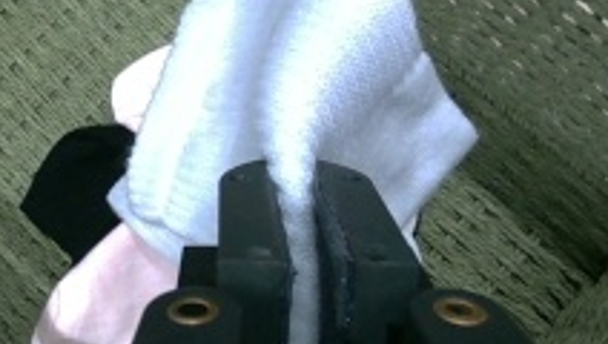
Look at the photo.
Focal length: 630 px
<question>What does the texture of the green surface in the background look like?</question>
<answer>It has a coarse, woven texture.</answer>
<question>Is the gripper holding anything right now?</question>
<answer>Yes, it is pinching a piece of pale, knitted-looking fabric between its jaws.</answer>
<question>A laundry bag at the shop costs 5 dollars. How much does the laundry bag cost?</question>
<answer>5 dollars</answer>
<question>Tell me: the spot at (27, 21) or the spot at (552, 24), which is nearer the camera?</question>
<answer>The spot at (552, 24) is the nearer one.</answer>
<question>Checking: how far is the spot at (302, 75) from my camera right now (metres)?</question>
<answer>The camera is 0.117m from the spot at (302, 75).</answer>
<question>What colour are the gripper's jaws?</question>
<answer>Black or very dark grey</answer>
